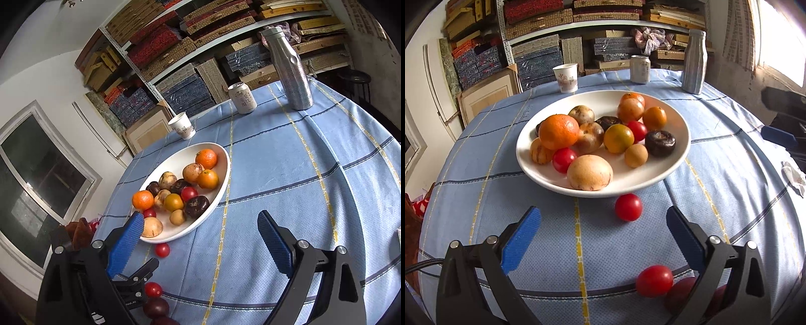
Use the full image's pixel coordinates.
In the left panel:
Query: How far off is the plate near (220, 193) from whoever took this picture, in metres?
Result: 0.225 metres
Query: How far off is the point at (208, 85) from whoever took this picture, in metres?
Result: 1.186 metres
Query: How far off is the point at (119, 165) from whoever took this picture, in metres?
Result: 1.495 metres
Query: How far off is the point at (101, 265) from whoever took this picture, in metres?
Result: 0.051 metres
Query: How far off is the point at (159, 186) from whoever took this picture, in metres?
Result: 0.339 metres
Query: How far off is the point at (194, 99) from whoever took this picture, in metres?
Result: 1.285 metres
